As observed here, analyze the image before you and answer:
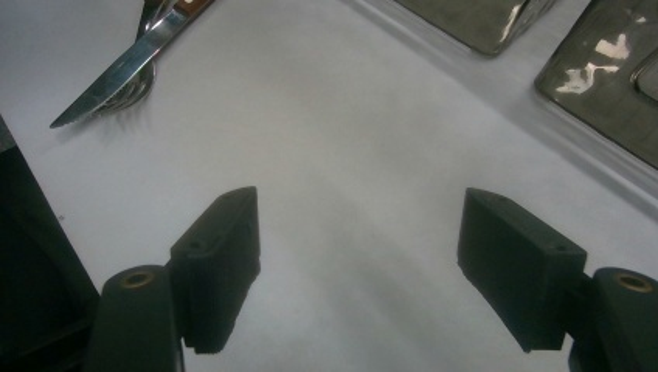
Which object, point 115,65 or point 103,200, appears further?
point 115,65

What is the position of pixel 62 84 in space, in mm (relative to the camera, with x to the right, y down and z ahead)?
(-168, -64, 212)

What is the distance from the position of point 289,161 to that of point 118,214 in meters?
0.092

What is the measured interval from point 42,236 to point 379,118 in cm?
19.5

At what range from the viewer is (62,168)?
18.6 cm

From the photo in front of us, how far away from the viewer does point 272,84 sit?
0.205 m

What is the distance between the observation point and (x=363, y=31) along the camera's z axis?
0.723 ft

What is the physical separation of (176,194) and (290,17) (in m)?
0.141

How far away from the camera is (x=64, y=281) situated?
171 mm

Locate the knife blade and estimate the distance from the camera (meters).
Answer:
[117,70], 0.203 meters

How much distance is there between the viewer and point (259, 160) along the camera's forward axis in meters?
0.183

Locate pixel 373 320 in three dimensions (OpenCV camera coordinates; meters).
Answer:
(0.019, 0.059, 0.147)

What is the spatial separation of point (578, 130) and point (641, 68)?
0.043 meters

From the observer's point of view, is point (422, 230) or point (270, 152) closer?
point (422, 230)

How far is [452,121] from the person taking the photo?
188 millimetres

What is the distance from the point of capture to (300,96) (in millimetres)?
200

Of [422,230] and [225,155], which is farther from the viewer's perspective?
[225,155]

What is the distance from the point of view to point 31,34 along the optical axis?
0.232 m
